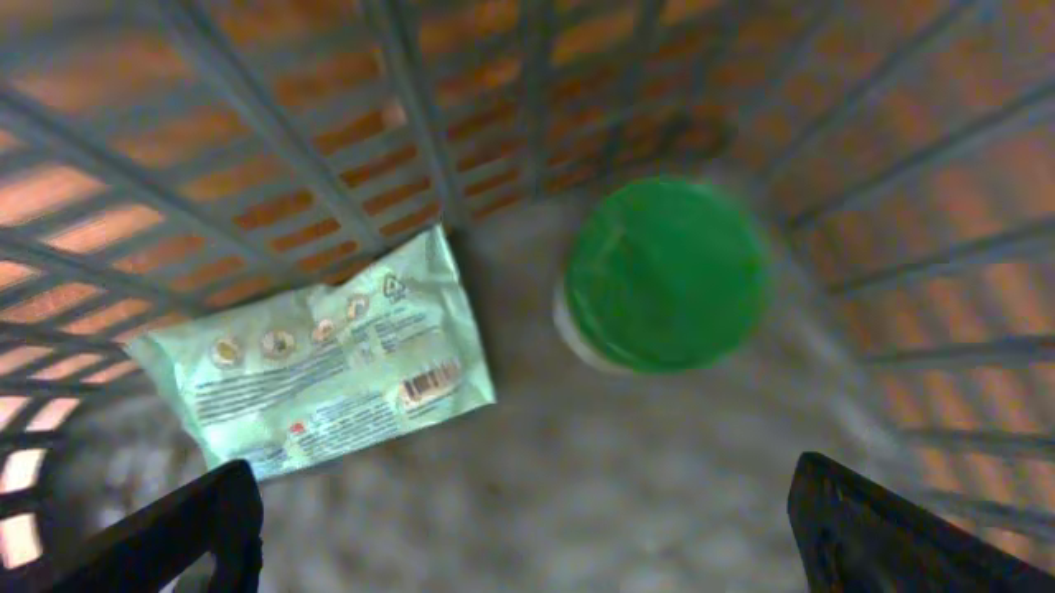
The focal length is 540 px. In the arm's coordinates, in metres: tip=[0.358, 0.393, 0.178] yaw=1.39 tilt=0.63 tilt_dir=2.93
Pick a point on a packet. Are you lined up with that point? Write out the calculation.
Packet: pixel (323, 369)
Where the gripper would land if lowered vertically: (518, 430)
Offset right in the image ~ -0.079 m
Offset up in the image ~ 0.025 m
Image right, in the arm's axes = (cos(yaw), sin(yaw)) = (cos(1.39), sin(1.39)) = (0.180, 0.984)
Image up, in the arm's axes = (-sin(yaw), cos(yaw)) = (-0.984, 0.180)
Move = offset right * image right + offset up * image up = -0.079 * (0.180, 0.984) + 0.025 * (-0.984, 0.180) = (-0.039, -0.073) m
Goal = tip + move = (0.358, 0.393) + (-0.039, -0.073) = (0.319, 0.320) m
Distance to move = sqrt((-0.039)**2 + (-0.073)**2) = 0.083 m
Lined up (within 0.02 m)? 0.083 >= 0.02, so no
